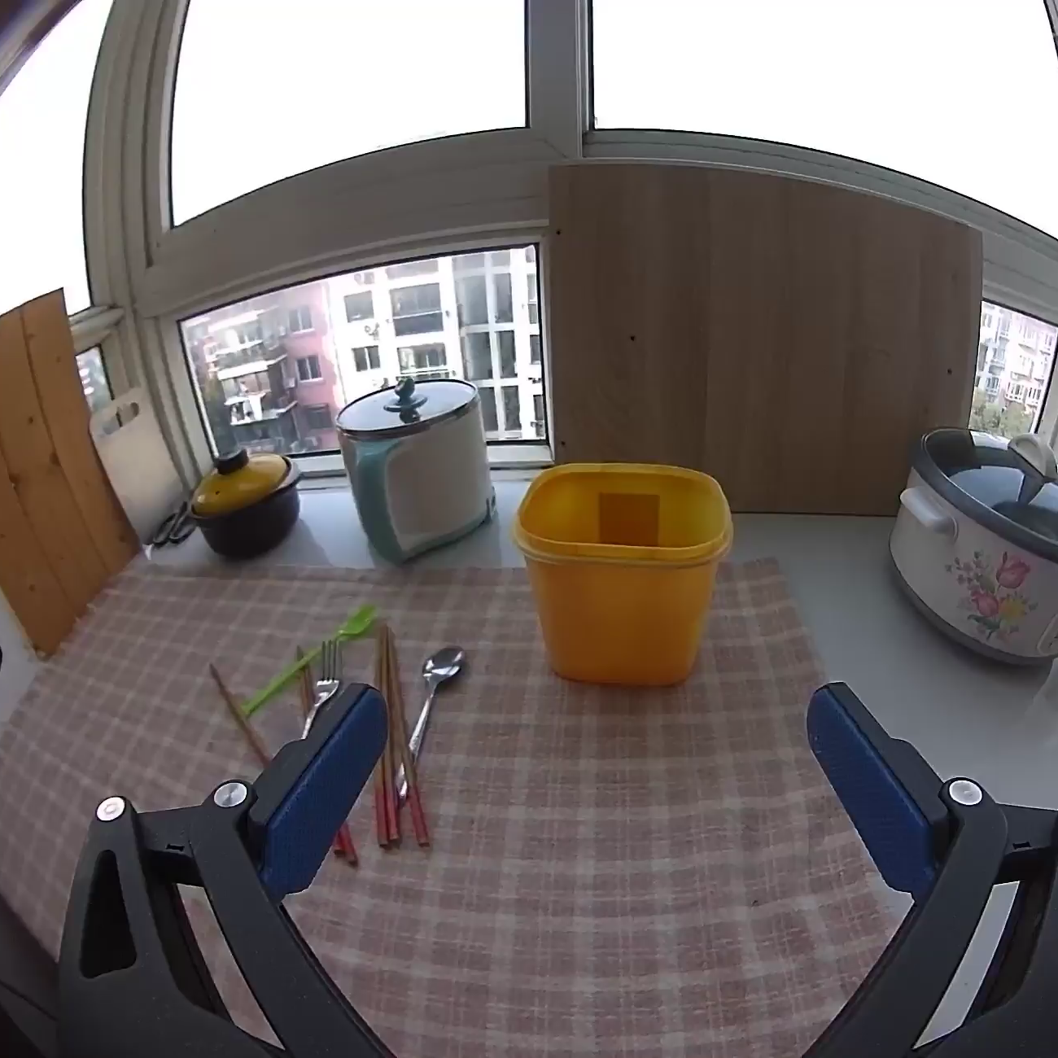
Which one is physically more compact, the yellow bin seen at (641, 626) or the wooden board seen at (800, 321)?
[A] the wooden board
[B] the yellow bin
[B]
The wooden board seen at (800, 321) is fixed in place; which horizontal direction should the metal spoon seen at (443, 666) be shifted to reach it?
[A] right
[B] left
[A]
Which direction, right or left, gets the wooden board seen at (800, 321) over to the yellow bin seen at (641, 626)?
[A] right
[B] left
[B]
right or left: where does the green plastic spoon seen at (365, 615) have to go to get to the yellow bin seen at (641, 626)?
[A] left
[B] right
[B]
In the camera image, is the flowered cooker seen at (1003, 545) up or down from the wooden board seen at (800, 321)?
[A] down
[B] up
[A]
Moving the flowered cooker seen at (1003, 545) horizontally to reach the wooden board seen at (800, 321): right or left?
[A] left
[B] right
[A]
